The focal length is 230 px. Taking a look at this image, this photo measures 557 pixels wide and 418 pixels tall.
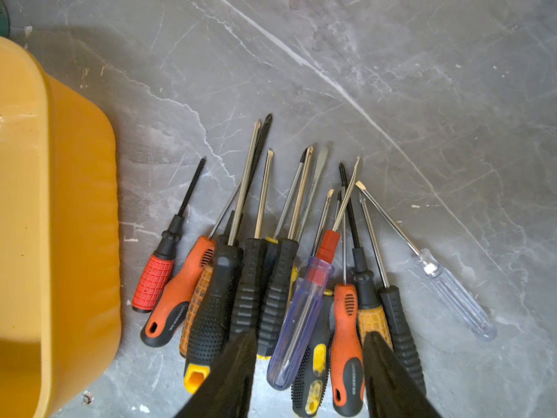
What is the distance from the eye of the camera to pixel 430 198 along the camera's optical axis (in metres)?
0.178

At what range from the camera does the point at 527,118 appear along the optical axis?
0.555 ft

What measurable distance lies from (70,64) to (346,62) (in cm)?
25.6

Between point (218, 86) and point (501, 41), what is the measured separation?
9.44 inches

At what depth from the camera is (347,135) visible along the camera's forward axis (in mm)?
191

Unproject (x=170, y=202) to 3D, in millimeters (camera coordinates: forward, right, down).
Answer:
(214, -92, -5)

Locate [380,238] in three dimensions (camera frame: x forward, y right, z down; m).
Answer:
(0.183, 0.083, 0.023)

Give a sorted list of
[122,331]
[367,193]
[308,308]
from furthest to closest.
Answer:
[122,331]
[367,193]
[308,308]

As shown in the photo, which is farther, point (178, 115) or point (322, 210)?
point (178, 115)

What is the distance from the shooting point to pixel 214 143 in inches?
8.27

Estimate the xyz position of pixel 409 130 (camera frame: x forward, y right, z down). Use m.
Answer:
(0.184, 0.108, -0.061)

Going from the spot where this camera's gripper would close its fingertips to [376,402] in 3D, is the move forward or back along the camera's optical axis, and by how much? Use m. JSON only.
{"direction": "back", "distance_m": 0.020}

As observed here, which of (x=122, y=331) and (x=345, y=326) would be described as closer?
(x=345, y=326)

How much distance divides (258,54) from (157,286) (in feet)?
0.653

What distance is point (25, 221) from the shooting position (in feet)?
0.777

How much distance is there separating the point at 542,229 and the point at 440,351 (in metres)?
0.119

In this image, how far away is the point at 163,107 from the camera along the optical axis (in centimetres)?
21.9

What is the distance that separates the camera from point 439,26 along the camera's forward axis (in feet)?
0.603

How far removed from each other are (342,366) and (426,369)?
0.074 meters

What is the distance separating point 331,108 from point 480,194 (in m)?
0.136

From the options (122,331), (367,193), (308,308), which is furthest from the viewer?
(122,331)

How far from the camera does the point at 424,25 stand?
0.610ft

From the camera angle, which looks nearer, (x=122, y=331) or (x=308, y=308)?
(x=308, y=308)

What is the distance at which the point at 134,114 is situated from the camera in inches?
8.80

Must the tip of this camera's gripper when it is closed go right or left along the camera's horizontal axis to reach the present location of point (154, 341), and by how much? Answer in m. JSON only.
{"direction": "left", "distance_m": 0.100}

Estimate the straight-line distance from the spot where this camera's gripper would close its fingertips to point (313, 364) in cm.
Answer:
8.9

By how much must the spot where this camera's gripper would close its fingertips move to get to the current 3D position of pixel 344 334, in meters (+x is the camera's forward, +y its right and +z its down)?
(0.072, 0.038, 0.034)
